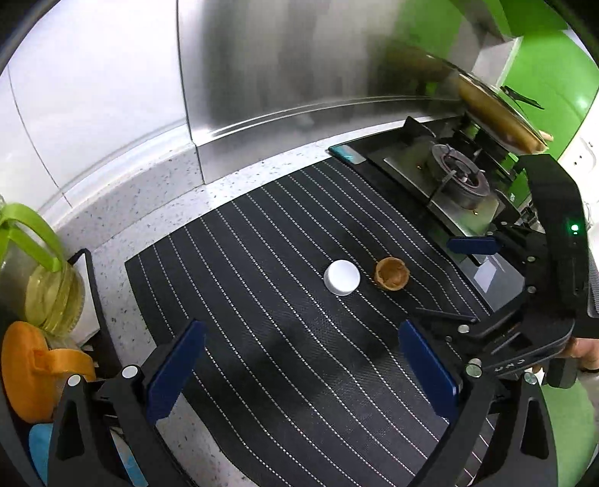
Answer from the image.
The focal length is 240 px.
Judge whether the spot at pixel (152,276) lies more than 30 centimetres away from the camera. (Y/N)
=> N
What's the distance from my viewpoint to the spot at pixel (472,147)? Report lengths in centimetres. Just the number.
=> 46.2
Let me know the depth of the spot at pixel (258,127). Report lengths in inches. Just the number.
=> 10.2
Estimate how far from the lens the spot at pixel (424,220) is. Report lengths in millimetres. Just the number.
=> 274
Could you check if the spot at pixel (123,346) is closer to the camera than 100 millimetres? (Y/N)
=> N
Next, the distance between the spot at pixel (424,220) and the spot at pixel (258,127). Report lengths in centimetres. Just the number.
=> 23.8
